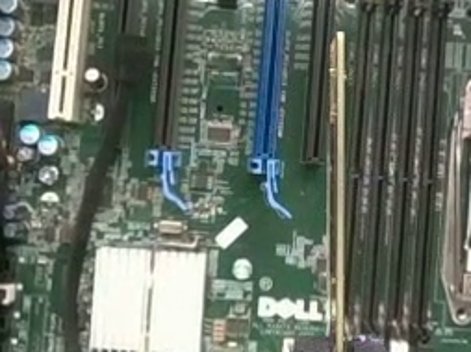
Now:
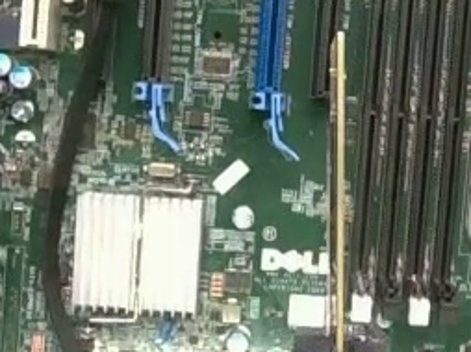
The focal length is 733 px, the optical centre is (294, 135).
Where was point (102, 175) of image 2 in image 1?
[117, 231]
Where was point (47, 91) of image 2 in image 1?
[70, 157]
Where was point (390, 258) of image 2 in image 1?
[372, 305]
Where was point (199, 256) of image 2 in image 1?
[203, 304]
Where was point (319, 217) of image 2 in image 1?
[310, 268]
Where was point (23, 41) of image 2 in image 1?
[51, 114]
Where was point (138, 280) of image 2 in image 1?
[148, 326]
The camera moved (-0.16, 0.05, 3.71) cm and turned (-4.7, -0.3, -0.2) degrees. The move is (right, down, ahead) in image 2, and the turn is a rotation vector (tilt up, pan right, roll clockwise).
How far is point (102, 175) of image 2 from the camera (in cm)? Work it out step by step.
Same point in image 1: (117, 231)
Lens distortion: small
With the camera's turn undone = (117, 231) rotated by (4.7, 0.3, 0.2) degrees = (122, 170)
Disparity in x = 122 - 102 = 20 px
Pixels from centre = 122 - 294 = -172 px
Depth = (focal length * move right - pixels from centre * move ahead) / disparity = (733 * (-0.16) - (-172) * 3.71) / 20 = (-117.28 - (-638.12)) / 20 = 520.84 / 20 = 26.0 cm
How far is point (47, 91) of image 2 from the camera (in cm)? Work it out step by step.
Same point in image 1: (70, 157)
Lens distortion: small
With the camera's turn undone = (70, 157) rotated by (4.7, 0.3, 0.2) degrees = (74, 96)
Disparity in x = 74 - 47 = 27 px
Pixels from centre = 74 - 294 = -220 px
Depth = (focal length * move right - pixels from centre * move ahead) / disparity = (733 * (-0.16) - (-220) * 3.71) / 27 = (-117.28 - (-816.2)) / 27 = 698.92 / 27 = 25.9 cm
